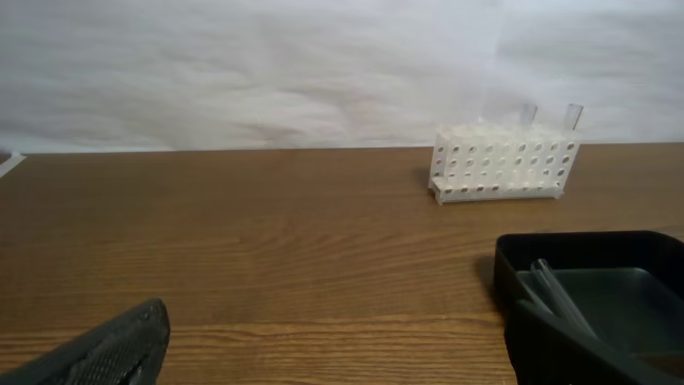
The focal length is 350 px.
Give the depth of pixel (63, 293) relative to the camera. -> It's roughly 13.2 in from the lens.
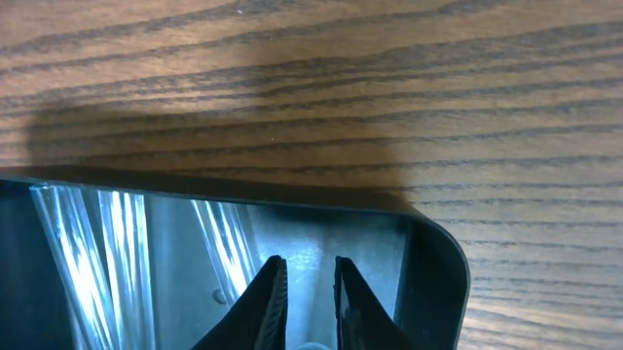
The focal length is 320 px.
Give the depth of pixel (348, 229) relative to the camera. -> It's roughly 5.4 in from the lens.
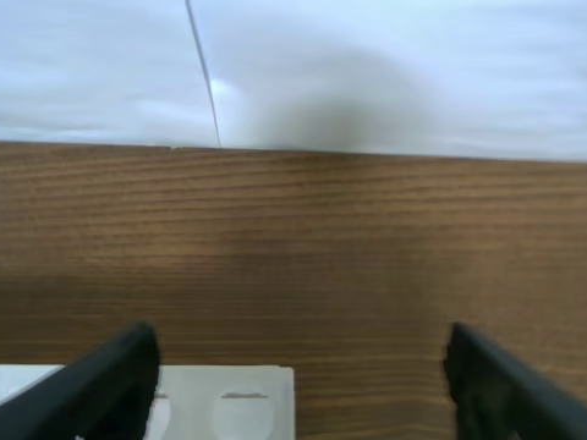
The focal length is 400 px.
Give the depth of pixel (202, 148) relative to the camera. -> It's roughly 11.1 in from the lens.
